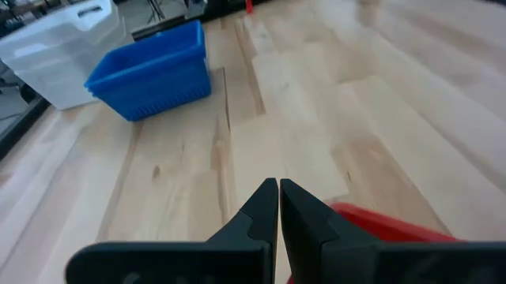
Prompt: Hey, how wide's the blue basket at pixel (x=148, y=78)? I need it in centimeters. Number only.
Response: 14.6

